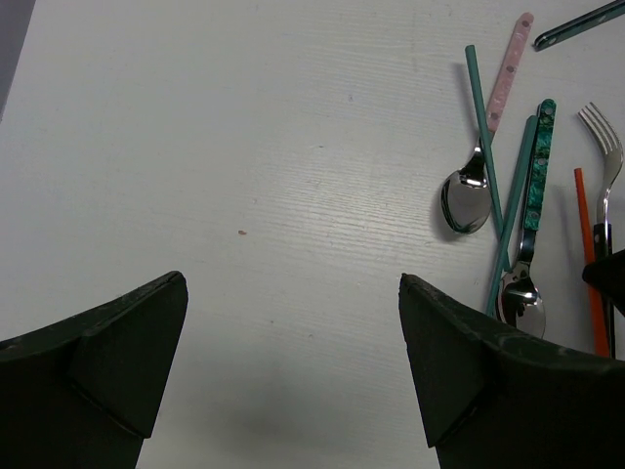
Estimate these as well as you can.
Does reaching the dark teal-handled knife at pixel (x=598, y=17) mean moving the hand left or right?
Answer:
Right
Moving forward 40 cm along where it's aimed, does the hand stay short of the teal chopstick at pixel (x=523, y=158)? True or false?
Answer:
False
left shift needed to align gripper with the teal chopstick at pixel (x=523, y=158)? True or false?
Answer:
False
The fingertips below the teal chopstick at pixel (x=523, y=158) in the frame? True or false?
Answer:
True
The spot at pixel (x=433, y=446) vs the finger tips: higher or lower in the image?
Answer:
Lower
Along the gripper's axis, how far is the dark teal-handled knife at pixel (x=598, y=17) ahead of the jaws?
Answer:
27.4 cm
